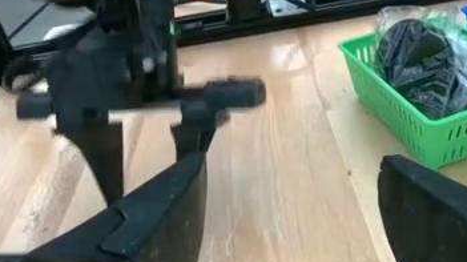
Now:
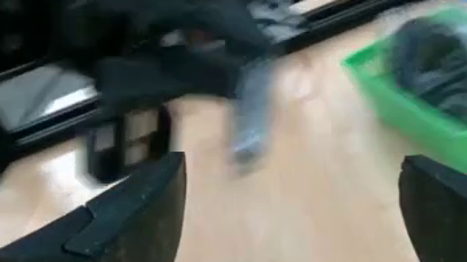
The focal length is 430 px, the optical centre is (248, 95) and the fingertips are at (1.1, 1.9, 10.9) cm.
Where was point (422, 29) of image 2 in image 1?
[414, 30]
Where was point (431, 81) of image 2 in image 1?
[413, 75]
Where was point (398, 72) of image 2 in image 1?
[385, 63]
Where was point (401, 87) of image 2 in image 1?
[385, 76]
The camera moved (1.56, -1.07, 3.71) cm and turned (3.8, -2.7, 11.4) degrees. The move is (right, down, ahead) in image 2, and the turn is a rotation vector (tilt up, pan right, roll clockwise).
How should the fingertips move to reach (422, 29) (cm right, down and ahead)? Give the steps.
In image 1: (414, 30)
Lens distortion: small
Without the rotation = (414, 30) rotated by (-3.8, 2.7, -11.4) degrees = (422, 24)
Disparity in y = 24 - 29 = -5 px, too small to triangulate
Depth by eye ≈ 30.2 cm
Right of the camera = (x - centre x) · depth / focal length = (422 - 248) · 30.2 / 430 = 12.2 cm
Down from the camera = (y - centre y) · depth / focal length = (29 - 95) · 30.2 / 430 = -4.6 cm
Offset = (right, down, depth) - fingertips = (12.2, -4.6, 30.2) - (1.1, 1.9, 10.9) = (11.1, -6.5, 19.3) cm
If I closed now, would that point be between the fingertips? no
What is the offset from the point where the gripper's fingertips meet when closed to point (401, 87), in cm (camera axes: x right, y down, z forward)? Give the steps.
In image 1: (385, 76)
Lens distortion: small
Without the rotation = (385, 76) rotated by (-3.8, 2.7, -11.4) degrees = (403, 75)
Disparity in y = 75 - 87 = -12 px
Pixels from centre = 75 - 95 = -20 px
Depth = (focal length · move down - pixels from centre · move ahead) / disparity = (430 · (-1.07) - (-20) · 3.71) / (-12) = (-460.1 - (-74.2)) / (-12) = -385.9 / (-12) = 32.2 cm
Right of the camera = (x - centre x) · depth / focal length = (401 - 248) · 32.2 / 430 = 11.5 cm
Down from the camera = (y - centre y) · depth / focal length = (87 - 95) · 32.2 / 430 = -0.6 cm
Offset = (right, down, depth) - fingertips = (11.5, -0.6, 32.2) - (1.1, 1.9, 10.9) = (10.4, -2.5, 21.3) cm
If I closed now, would that point be between the fingertips? no
